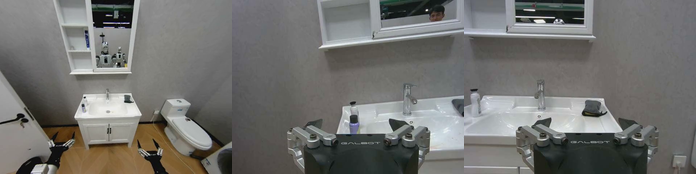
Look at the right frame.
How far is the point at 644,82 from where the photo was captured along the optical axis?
0.949m

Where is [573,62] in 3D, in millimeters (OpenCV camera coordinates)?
(-30, -163, 920)

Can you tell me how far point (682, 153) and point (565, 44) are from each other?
3.755 ft

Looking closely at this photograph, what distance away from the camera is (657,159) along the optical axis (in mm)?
1039

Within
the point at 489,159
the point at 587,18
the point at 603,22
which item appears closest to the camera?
the point at 489,159

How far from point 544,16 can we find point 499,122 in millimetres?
653

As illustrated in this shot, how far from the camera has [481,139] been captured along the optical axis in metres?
0.494

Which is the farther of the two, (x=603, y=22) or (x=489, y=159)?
(x=603, y=22)

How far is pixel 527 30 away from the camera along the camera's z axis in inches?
30.66

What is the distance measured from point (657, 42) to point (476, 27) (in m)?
1.150

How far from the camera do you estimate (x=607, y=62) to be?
92.4cm

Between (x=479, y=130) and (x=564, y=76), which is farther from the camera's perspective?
(x=564, y=76)

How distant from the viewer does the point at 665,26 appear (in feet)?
2.941

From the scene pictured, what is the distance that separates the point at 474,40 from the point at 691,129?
158.5 cm

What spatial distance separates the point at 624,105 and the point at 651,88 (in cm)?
21.3

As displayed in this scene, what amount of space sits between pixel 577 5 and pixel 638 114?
0.797 m

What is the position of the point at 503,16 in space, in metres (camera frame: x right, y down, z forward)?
(-0.464, -0.446, 0.871)

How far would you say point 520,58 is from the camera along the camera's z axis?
2.989 feet

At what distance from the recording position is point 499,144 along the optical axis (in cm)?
49.8

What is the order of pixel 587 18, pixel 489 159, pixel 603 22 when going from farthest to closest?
1. pixel 603 22
2. pixel 587 18
3. pixel 489 159

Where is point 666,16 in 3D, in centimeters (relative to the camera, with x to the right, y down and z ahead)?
(55.8, -45.2, 88.7)

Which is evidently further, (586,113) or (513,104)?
(513,104)

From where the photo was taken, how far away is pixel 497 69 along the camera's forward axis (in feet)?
3.021
